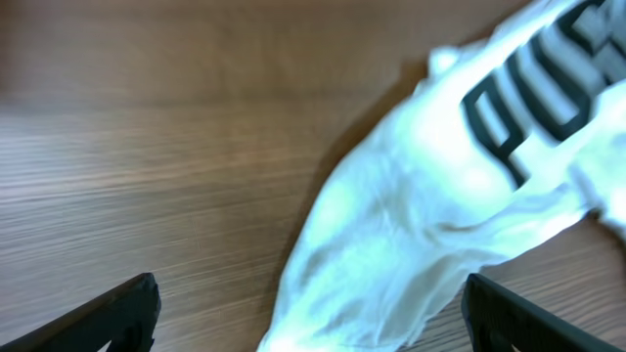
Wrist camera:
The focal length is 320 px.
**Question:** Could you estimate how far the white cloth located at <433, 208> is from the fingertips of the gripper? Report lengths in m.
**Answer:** 0.191

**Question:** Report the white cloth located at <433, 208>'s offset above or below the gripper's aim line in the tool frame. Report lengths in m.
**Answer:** 0.065 down

